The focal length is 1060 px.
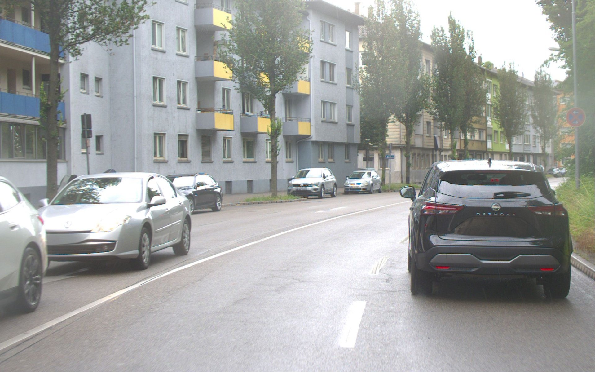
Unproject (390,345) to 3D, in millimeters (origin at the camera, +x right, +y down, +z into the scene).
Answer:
(835, 1427, 9359)

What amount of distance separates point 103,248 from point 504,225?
20.0ft

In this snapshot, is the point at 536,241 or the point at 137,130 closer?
the point at 536,241

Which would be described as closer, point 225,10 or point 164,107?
point 164,107

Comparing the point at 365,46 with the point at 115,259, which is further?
the point at 365,46

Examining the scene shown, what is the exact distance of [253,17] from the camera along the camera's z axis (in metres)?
51.1

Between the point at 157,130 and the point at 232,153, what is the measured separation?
29.4ft

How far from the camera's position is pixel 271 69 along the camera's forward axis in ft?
168

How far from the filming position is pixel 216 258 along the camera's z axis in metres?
18.1

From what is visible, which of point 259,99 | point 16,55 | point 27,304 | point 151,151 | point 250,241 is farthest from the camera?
point 259,99

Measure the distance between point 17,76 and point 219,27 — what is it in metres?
16.2

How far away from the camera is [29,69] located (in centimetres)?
4303

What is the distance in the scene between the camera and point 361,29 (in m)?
78.5

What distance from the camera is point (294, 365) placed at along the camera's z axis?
8.24 meters

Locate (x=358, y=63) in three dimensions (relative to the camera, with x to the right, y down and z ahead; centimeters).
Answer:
(457, -863, 7745)

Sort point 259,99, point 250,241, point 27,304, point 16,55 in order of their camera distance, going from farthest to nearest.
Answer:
point 259,99 > point 16,55 > point 250,241 > point 27,304

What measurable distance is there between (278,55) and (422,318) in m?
40.7

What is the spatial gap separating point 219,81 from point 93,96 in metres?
12.5

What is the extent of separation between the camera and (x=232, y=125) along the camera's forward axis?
186 ft

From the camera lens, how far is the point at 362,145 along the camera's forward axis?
78948 millimetres

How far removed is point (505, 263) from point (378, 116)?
201 feet

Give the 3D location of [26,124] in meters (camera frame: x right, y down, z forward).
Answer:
(-10.05, -2.13, 39.67)

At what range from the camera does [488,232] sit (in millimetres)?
11236
